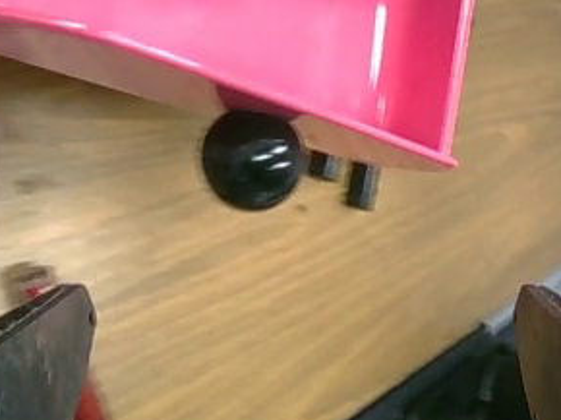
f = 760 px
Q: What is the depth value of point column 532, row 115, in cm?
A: 54.3 cm
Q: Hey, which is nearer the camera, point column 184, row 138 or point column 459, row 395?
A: point column 184, row 138
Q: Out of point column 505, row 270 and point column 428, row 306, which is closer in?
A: point column 428, row 306
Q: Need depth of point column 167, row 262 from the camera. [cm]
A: 31.3 cm
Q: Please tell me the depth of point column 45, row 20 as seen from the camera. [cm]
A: 15.4 cm
